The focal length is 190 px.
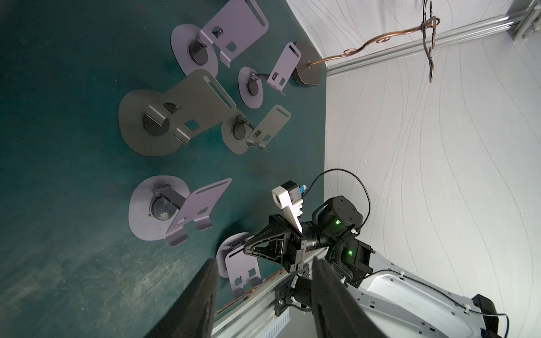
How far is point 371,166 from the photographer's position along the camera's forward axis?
742 millimetres

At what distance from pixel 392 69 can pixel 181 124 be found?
0.833 meters

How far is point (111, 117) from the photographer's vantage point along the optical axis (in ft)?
0.716

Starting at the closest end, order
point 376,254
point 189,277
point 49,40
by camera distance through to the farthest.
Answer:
point 49,40
point 189,277
point 376,254

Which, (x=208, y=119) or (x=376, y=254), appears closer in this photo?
(x=208, y=119)

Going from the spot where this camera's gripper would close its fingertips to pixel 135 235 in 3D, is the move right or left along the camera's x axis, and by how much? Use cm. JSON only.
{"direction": "left", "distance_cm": 16.5}

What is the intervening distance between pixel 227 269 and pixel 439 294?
380 mm

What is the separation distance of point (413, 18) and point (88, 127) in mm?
851

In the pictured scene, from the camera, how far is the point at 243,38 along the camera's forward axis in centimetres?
26.7

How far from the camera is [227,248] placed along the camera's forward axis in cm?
35.4

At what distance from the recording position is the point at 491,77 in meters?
0.581

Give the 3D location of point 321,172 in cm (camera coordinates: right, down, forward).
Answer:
(21.4, 3.4, 75.8)

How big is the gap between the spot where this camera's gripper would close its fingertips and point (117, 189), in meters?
0.218

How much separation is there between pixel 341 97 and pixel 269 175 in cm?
56.7

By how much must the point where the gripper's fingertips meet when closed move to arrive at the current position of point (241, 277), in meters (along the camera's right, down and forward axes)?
(-0.050, 0.154, 0.266)

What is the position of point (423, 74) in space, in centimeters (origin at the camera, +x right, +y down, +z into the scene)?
(56.0, -29.6, 67.8)

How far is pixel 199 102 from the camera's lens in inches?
8.02

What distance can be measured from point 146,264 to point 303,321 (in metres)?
0.582

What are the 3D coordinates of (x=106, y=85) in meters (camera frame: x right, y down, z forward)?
(-0.183, -0.082, 0.215)

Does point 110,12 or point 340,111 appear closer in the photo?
point 110,12

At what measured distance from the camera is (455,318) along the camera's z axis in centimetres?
32.5

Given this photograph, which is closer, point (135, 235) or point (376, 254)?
point (135, 235)

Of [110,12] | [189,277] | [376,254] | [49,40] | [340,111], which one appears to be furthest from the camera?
[340,111]

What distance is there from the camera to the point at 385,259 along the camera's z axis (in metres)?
0.384

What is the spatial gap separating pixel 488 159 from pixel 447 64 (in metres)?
0.320

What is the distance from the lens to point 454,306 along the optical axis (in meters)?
0.324

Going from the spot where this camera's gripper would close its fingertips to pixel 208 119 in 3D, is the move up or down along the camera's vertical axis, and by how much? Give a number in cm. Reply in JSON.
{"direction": "up", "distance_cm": 9.7}
